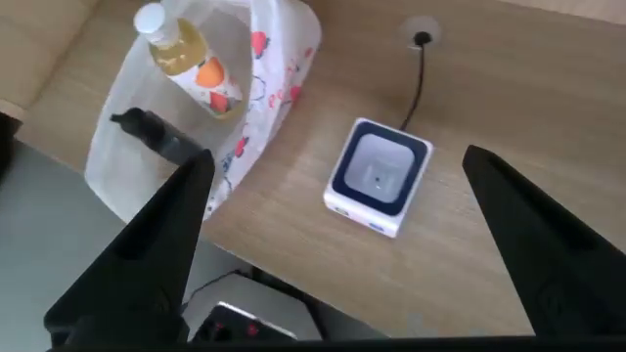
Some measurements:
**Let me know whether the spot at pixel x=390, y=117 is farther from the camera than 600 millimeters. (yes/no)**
No.

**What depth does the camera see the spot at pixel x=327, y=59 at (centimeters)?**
49.3 centimeters.

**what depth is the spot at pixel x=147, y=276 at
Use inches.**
2.8 inches.

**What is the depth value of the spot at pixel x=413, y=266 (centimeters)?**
38.2 centimeters.

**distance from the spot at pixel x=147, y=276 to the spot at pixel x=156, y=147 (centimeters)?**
35.2 centimeters.

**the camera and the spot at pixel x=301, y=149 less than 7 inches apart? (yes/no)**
No.

